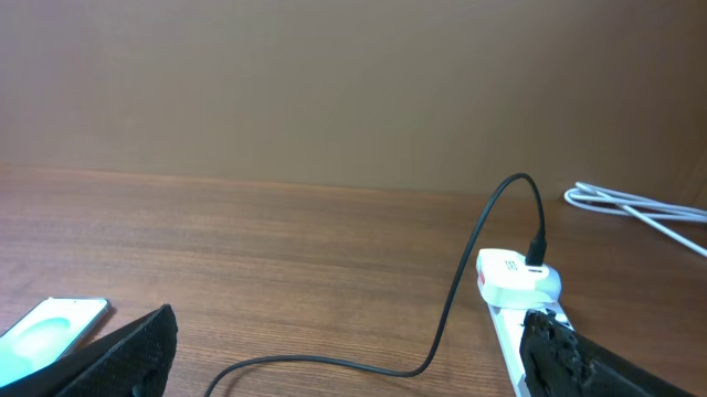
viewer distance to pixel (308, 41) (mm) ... 549
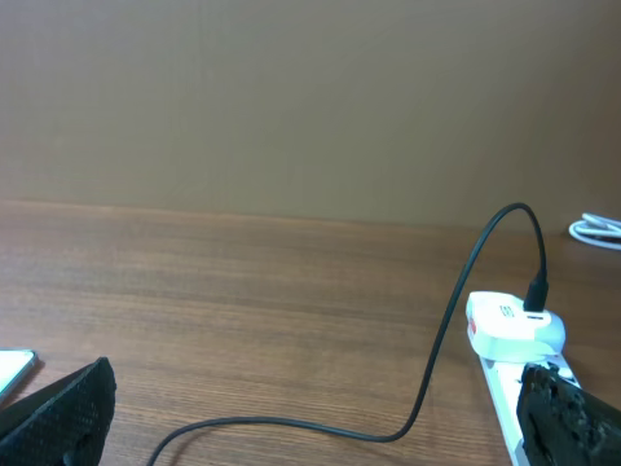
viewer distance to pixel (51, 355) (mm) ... 368
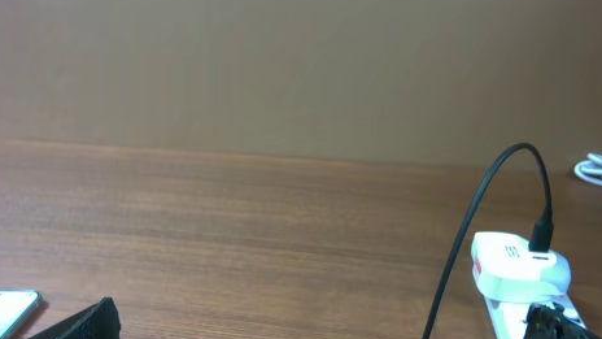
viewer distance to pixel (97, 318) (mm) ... 88
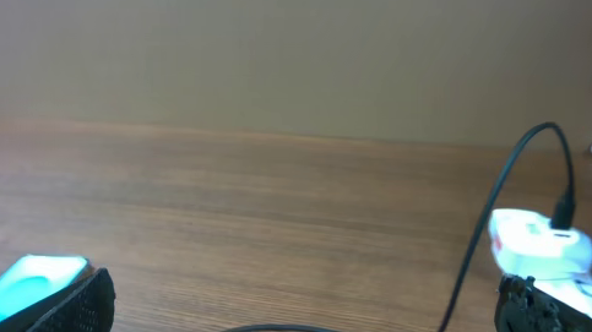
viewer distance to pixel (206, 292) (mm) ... 350
